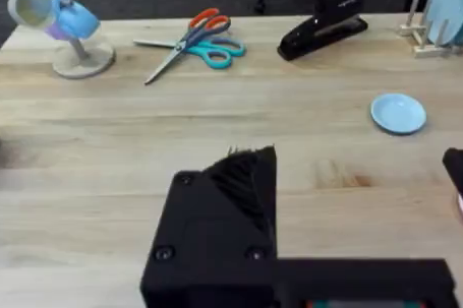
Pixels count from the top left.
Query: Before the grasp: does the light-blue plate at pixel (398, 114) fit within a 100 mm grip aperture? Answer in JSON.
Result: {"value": true}
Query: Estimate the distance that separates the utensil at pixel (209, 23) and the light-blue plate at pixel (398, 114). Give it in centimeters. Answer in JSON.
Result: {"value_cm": 36.5}
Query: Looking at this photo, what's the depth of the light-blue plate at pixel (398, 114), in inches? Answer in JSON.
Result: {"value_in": 21.7}
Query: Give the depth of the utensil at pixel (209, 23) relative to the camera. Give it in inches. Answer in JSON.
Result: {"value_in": 26.3}
